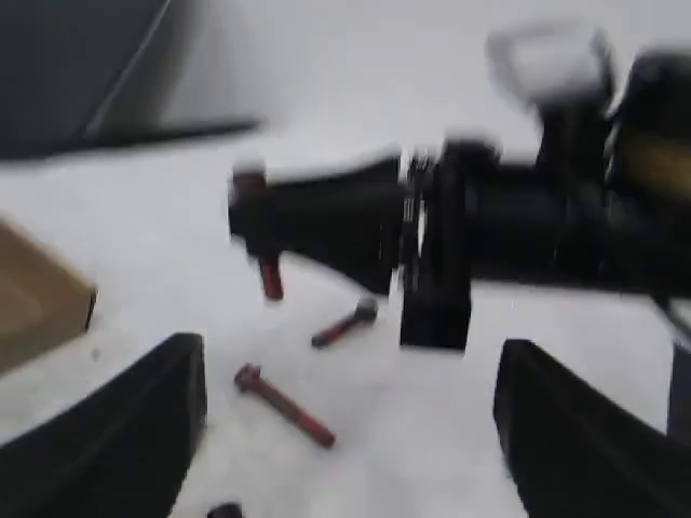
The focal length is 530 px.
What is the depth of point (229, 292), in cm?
41.6
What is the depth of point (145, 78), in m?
0.919
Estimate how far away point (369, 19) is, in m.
0.676
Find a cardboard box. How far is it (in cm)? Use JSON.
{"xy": [46, 299], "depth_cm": 33.9}
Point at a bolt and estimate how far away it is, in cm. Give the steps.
Position in the image: (248, 378)
Edge pixels: (239, 370), (325, 447)
Size in pixels = √((325 − 239)² + (447 − 370)²) = 115 px
Physical size ≈ 7.2 cm
Depth = focal length × physical size ÷ size in pixels = 530 × 7.2 ÷ 115 = 33.2 cm
